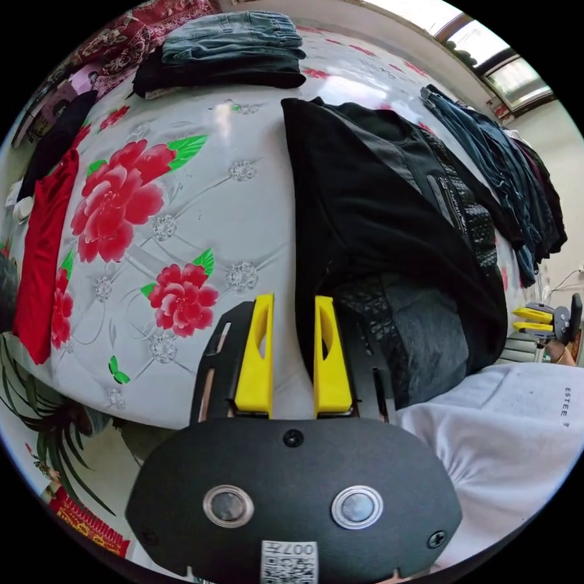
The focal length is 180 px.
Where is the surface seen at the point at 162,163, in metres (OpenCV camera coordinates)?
(-0.187, -0.184, 0.184)

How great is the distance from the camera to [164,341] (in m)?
0.17

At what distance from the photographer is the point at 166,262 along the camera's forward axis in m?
0.18

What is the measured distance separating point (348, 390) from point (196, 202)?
24.2 cm

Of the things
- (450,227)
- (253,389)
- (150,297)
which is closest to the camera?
(253,389)

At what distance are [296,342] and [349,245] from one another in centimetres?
12.5

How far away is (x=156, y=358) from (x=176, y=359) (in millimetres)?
28

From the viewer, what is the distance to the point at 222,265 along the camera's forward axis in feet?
0.64

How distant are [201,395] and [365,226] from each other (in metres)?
0.22

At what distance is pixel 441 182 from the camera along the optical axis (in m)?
0.25

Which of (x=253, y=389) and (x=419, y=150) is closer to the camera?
(x=253, y=389)

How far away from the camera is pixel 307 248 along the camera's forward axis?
200 millimetres

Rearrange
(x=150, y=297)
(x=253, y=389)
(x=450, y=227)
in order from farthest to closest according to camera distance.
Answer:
(x=450, y=227) → (x=150, y=297) → (x=253, y=389)

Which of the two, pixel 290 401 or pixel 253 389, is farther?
pixel 290 401

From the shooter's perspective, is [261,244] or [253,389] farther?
[261,244]

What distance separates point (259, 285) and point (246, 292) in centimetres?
1.5

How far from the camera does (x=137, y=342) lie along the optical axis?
0.547ft

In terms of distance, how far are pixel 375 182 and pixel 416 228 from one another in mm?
88

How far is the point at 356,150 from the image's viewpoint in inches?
7.94

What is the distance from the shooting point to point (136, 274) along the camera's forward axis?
0.575 ft

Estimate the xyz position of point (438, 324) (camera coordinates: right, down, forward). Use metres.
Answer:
(0.224, 0.049, 0.221)

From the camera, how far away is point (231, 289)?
0.640 ft

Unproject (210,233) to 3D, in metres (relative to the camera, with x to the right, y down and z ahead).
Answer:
(-0.095, -0.069, 0.195)
